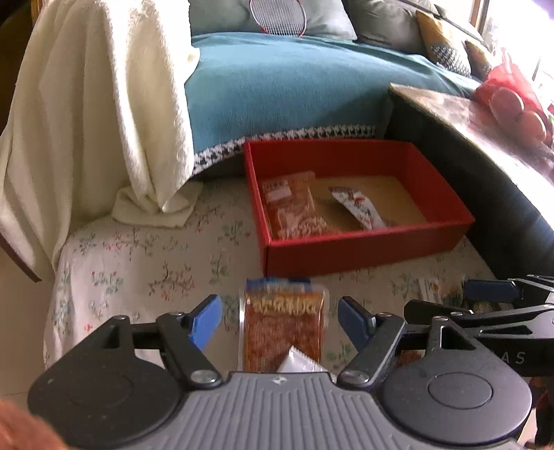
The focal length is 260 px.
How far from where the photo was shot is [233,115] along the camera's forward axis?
297 millimetres

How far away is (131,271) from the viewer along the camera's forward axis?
0.265 metres

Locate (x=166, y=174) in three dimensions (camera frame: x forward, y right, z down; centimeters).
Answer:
(26.7, -12.8, -7.4)

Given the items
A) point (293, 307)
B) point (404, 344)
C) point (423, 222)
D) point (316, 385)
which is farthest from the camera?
point (423, 222)

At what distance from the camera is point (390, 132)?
0.422 m

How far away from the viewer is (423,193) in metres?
0.356

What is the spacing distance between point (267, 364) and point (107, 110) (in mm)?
302

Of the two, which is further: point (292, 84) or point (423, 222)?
point (423, 222)

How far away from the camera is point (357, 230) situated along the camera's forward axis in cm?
33.0

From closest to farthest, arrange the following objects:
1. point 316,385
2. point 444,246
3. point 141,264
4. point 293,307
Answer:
point 316,385, point 293,307, point 141,264, point 444,246

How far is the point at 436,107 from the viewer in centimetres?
32.8

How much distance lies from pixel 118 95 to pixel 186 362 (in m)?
0.254

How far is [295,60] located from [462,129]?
0.287 m

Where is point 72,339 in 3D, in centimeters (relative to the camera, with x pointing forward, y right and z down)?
(20.2, -23.0, 11.1)

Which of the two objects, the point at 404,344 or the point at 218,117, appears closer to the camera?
the point at 404,344

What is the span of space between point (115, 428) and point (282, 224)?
0.283m

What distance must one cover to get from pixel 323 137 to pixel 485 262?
13.00 inches

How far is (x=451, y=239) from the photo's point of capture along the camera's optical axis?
29.0cm

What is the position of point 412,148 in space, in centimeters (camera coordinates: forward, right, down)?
(36.8, 22.1, -15.3)

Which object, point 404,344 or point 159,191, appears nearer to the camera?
point 404,344

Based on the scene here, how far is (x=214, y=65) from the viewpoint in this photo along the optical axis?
325 mm

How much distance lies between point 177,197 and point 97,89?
0.597 feet

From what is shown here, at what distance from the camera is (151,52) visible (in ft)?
0.626
